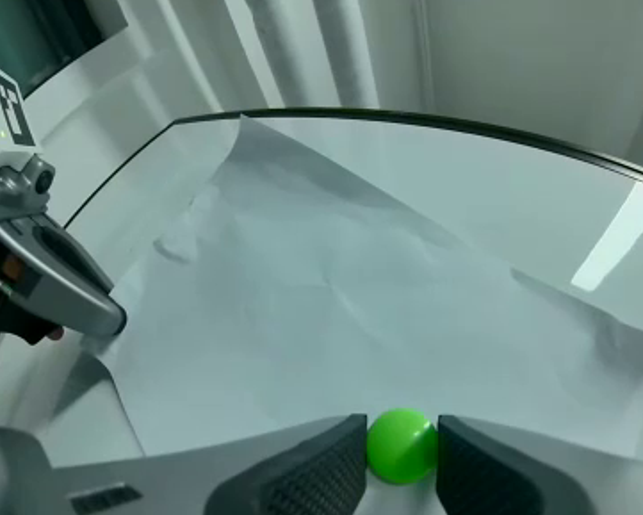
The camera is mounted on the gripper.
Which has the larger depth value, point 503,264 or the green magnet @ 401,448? point 503,264
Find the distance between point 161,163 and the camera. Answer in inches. 17.0
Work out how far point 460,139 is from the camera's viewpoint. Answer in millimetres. 202
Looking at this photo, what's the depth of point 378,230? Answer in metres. 0.171
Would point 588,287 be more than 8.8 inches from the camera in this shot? no
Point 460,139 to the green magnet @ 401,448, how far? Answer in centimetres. 23.1
